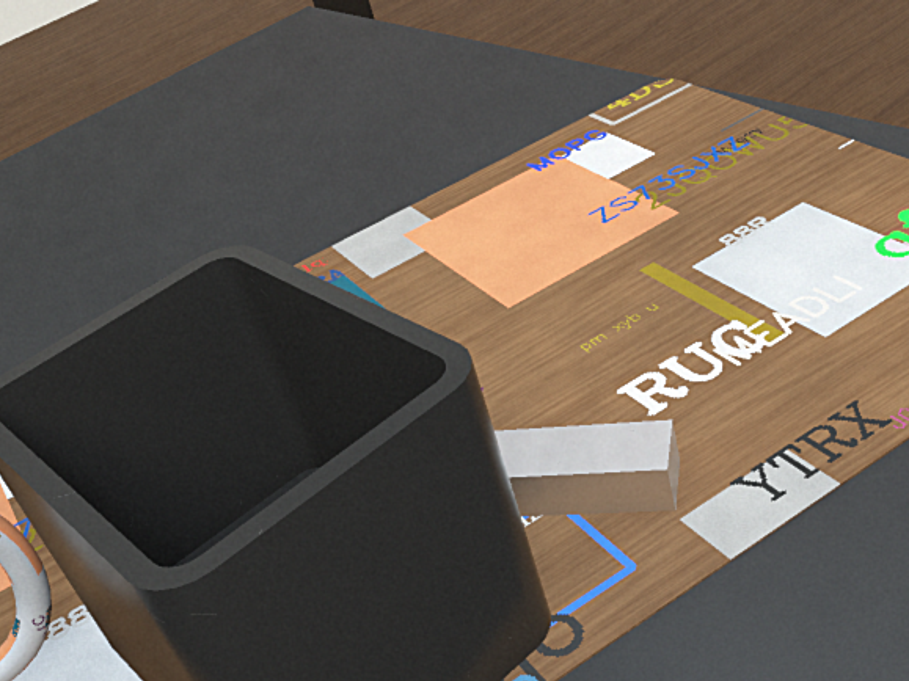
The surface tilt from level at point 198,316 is 90°.
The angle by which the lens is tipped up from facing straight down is 57°.
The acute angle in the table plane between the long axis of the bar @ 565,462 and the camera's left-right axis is 12°.
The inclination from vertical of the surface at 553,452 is 90°.
